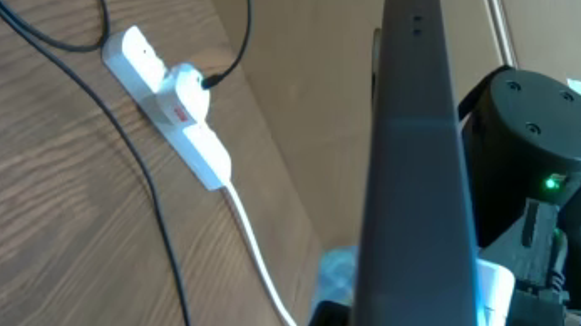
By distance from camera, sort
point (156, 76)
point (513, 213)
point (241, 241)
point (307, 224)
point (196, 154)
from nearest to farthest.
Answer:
point (513, 213)
point (156, 76)
point (196, 154)
point (241, 241)
point (307, 224)

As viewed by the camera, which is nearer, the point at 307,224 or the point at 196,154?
the point at 196,154

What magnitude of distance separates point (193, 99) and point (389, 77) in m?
0.525

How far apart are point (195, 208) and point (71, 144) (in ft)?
0.618

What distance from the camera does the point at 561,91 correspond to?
0.225 m

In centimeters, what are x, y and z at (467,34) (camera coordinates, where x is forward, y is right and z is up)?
(90.3, 30.1, 21.9)

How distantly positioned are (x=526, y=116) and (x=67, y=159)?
1.234ft

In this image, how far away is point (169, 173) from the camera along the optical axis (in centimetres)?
61.7

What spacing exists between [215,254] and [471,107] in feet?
1.522

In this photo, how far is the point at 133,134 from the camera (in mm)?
577

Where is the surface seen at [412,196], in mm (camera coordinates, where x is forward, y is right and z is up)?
(69, 16, -4)

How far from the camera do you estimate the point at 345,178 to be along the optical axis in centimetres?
102.8

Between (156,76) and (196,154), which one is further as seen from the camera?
(196,154)

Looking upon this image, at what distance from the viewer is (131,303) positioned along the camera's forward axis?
0.477 m

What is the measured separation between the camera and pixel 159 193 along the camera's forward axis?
58.3 cm

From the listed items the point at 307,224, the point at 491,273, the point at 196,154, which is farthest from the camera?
the point at 307,224

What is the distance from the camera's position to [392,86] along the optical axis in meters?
0.091

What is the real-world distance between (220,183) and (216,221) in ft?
0.154

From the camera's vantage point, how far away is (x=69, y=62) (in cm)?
52.0

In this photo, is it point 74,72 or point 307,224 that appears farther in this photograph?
point 307,224

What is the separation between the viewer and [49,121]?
46.7 centimetres

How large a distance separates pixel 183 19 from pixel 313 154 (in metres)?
0.340

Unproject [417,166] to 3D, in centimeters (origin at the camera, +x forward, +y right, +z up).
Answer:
(7.3, 1.7, 0.0)
